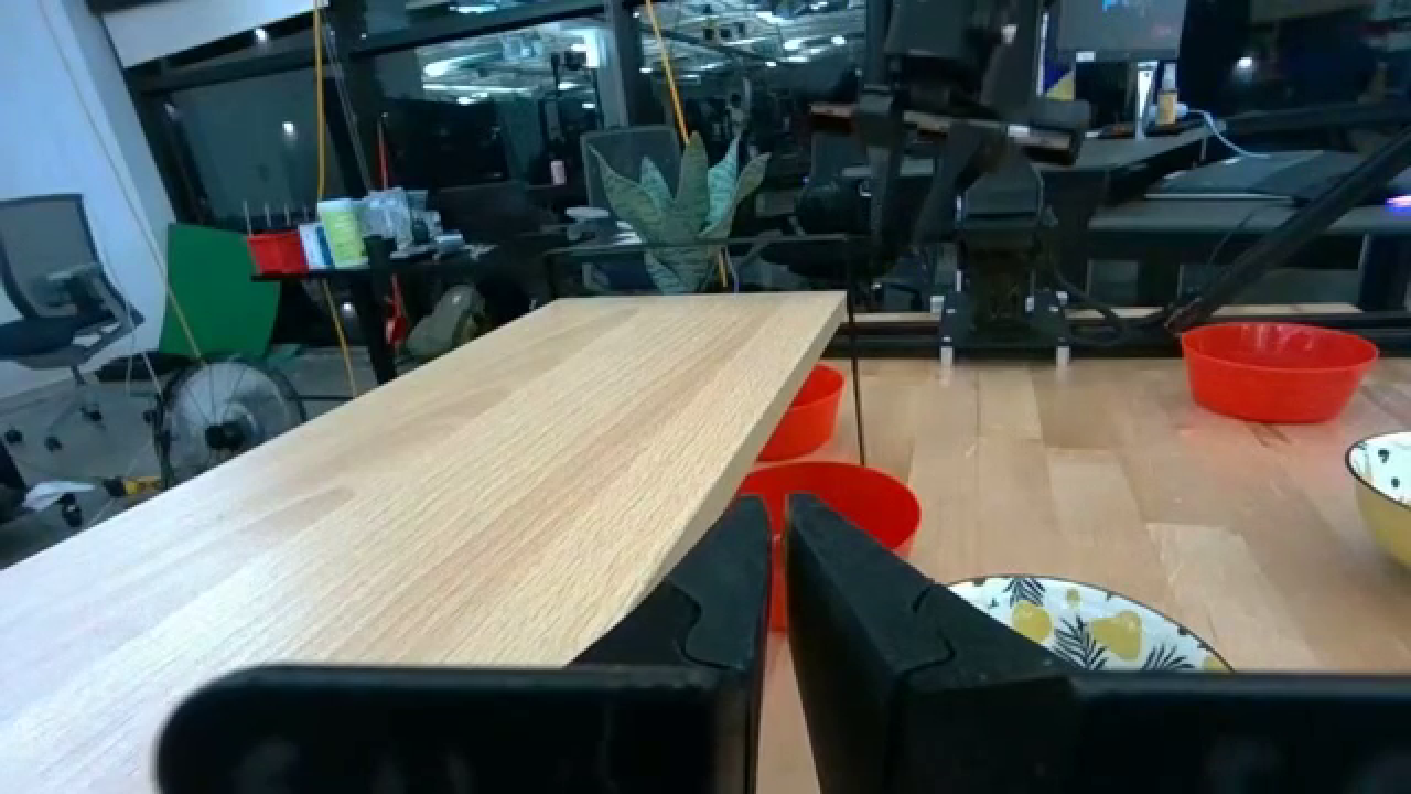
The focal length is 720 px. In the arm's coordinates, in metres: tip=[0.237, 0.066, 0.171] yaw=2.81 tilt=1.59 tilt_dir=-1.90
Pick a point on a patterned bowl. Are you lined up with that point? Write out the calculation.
Patterned bowl: pixel (1110, 636)
Going straight down, the gripper lands at: (791, 738)
Error right in the image: about 0.137 m
Error up in the image: about 0.145 m
Image right, in the arm's axes = (cos(yaw), sin(yaw)) = (cos(2.81), sin(2.81)) = (-0.946, 0.326)
Image up, in the arm's axes = (-sin(yaw), cos(yaw)) = (-0.326, -0.946)
Move = error right * image right + error up * image up = 0.137 * (-0.946, 0.326) + 0.145 * (-0.326, -0.946) = (-0.177, -0.093) m
New position = tip + move = (0.237, 0.066) + (-0.177, -0.093) = (0.060, -0.027) m
Distance to move = sqrt((-0.177)^2 + (-0.093)^2) = 0.200 m
Lined up (within 0.02 m)? 0.200 >= 0.02, so no
